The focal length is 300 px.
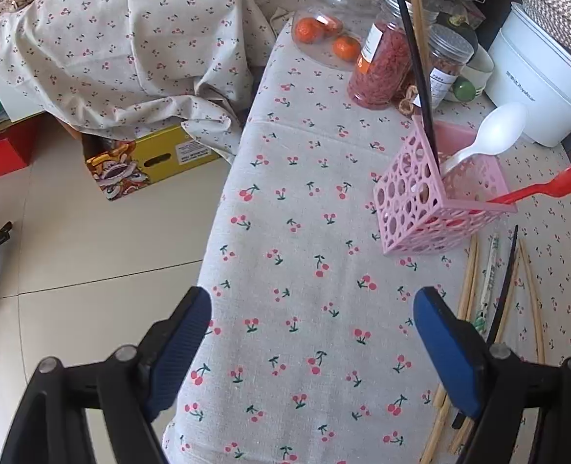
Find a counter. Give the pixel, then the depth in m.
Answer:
[304,276], 0.234 m

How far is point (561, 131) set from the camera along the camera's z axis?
1.055 ft

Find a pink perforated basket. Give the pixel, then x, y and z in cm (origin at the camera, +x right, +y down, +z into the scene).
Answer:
(426, 203), at (9.4, -1.8, 18.4)

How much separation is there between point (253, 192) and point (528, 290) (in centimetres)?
31.6

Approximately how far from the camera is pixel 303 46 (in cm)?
36.1

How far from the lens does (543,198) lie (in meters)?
0.32

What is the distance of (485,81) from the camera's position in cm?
32.1

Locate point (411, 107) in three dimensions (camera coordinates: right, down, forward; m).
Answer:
(0.153, -0.151, 0.321)

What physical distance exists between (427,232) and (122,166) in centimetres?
52.3

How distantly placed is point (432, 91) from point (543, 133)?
10.24 inches

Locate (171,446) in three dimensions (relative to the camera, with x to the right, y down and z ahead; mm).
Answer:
(-89, 161, 172)

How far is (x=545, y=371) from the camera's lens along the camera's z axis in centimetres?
5.5

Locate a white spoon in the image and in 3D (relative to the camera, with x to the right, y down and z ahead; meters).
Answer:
[490, 138], at (0.156, -0.070, 0.183)

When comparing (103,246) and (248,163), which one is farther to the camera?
(103,246)

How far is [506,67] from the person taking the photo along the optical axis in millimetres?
323

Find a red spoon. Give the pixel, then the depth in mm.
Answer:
[549,188], 143 mm

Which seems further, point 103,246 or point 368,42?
point 103,246

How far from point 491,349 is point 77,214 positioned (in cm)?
70.1

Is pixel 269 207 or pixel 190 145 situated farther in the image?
pixel 190 145

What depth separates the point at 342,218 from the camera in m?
0.26

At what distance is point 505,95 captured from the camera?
347 millimetres
